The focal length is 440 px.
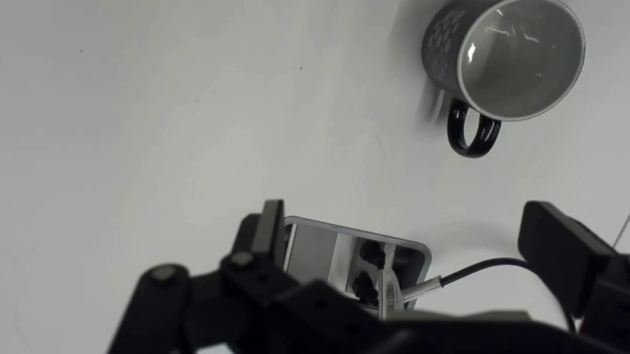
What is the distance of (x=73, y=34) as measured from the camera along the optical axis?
37.5 cm

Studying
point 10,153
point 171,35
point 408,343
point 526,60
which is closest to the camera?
point 408,343

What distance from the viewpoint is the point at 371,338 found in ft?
0.274

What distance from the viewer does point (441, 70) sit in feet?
1.086

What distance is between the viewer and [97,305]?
0.476 metres

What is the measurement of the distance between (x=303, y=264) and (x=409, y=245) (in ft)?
0.365

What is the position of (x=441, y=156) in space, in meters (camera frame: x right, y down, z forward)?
(0.121, -0.020, 0.413)

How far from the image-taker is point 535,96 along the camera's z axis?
0.322m

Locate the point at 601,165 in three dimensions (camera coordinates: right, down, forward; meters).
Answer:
(0.273, -0.011, 0.411)

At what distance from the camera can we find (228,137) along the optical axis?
408mm

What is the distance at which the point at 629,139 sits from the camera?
401 millimetres

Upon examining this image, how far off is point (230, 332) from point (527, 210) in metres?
0.111

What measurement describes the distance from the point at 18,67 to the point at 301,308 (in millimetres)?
411

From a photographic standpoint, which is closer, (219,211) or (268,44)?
(268,44)

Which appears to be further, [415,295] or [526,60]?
[415,295]

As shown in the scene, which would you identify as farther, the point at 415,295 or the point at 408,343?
the point at 415,295

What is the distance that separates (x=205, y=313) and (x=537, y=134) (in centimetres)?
38.2

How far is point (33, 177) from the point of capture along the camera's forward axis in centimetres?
42.3

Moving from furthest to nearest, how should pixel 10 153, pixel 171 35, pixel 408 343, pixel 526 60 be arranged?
pixel 10 153 > pixel 171 35 > pixel 526 60 > pixel 408 343

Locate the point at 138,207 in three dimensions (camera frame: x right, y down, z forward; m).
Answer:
(-0.175, 0.030, 0.434)

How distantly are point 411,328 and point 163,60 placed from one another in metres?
0.356

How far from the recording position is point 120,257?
0.454 meters

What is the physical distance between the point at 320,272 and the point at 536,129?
10.06 inches
